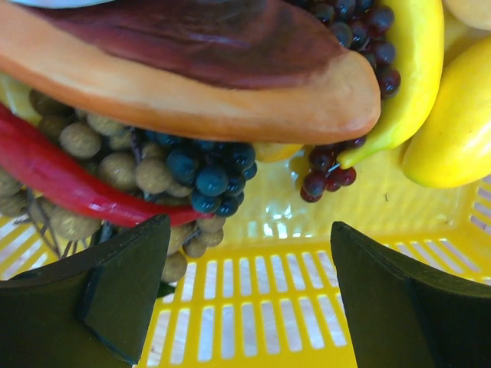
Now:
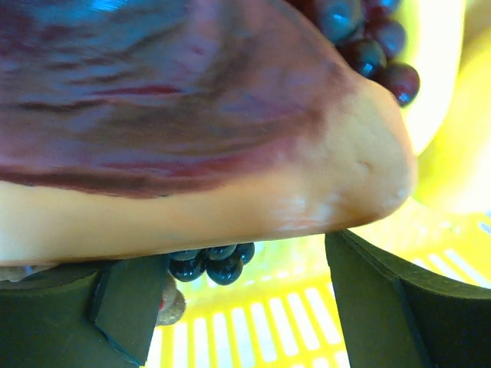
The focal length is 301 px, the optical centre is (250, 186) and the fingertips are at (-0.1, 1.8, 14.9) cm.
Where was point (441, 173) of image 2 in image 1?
[425, 152]
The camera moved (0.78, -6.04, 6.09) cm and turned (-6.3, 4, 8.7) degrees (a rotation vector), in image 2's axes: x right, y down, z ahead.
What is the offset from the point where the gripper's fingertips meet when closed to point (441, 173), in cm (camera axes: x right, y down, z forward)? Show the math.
In image 1: (425, 152)
Lens distortion: small
Without the rotation = (425, 152) rotated by (6.3, -4, -8.7) degrees = (392, 96)
Disparity in y = 96 - 173 = -77 px
Pixels from centre = 96 - 186 = -90 px
Depth = (focal length × move down - pixels from centre × move ahead) / disparity = (301 × (-6.04) - (-90) × 6.09) / (-77) = (-1818.04 - (-548.1)) / (-77) = -1269.94 / (-77) = 16.5 cm
Right of the camera = (x - centre x) × depth / focal length = (441 - 250) × 16.5 / 301 = 10.5 cm
Down from the camera = (y - centre y) × depth / focal length = (173 - 186) × 16.5 / 301 = -0.7 cm
From the fingertips = (right, down, depth) - fingertips = (10.5, -0.7, 16.5) - (-0.1, 1.8, 14.9) = (10.6, -2.5, 1.6) cm
Between the fingers? no
